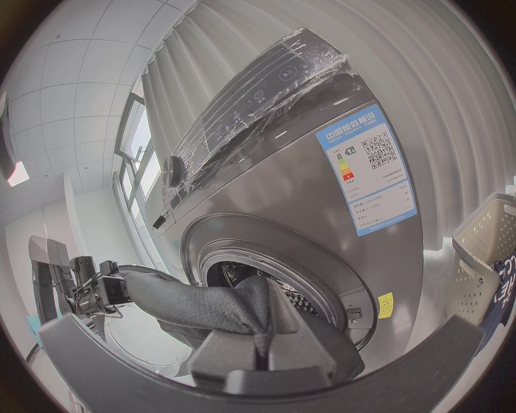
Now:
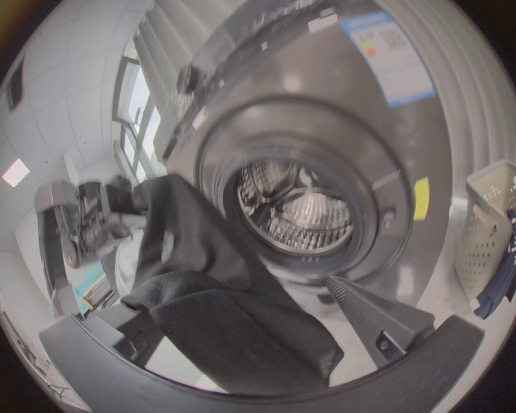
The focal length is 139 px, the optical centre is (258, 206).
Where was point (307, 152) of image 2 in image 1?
[277, 266]
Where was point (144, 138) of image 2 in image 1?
[142, 177]
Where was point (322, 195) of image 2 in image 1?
hidden
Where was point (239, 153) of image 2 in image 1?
[219, 250]
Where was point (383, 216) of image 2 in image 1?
[350, 315]
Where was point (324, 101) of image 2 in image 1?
[291, 229]
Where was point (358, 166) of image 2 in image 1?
[324, 281]
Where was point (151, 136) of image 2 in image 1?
[148, 180]
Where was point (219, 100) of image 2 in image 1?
[198, 204]
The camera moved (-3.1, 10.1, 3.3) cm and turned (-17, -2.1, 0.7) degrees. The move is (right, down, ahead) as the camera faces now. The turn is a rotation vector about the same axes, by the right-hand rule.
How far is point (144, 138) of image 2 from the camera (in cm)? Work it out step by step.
Same point in image 1: (142, 177)
Lens distortion: too large to triangulate
Estimated depth: about 182.8 cm
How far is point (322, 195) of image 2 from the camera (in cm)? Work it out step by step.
Same point in image 1: hidden, so can't triangulate
Estimated depth: about 50.4 cm
